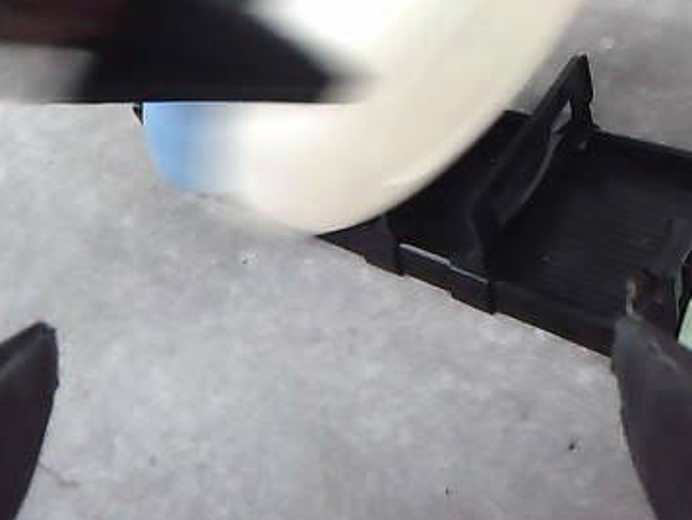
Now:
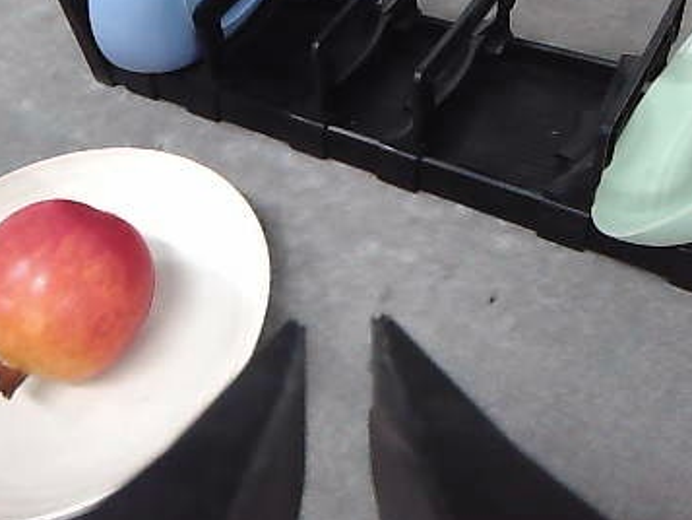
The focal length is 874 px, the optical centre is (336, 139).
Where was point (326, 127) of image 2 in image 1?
[399, 242]
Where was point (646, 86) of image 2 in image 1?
out of view
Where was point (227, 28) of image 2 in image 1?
hidden
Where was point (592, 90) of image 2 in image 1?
[688, 187]
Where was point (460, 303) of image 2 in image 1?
[536, 449]
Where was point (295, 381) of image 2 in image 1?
on the gripper
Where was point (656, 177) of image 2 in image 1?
out of view
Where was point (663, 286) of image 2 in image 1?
out of view
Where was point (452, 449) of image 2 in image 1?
on the gripper
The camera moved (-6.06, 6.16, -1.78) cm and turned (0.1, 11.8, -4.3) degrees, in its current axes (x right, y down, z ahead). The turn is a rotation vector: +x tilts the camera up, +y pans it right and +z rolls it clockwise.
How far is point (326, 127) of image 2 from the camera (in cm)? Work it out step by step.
Same point in image 1: (399, 242)
Lens distortion: small
Corrected for the turn = (399, 242) rotated by (-0.1, -11.8, 4.3) degrees = (210, 242)
Disparity in x = 210 - 326 = -116 px
Pixels from centre = 210 - 336 = -126 px
Depth = (focal length * move right - pixels from centre * move ahead) / disparity = (874 * (-6.06) - (-126) * (-1.78)) / (-116) = (-5296.44 - 224.28) / (-116) = -5520.72 / (-116) = 47.6 cm
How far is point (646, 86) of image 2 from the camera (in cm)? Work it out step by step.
Same point in image 1: out of view, so can't triangulate
Estimated depth ≈ 43.4 cm
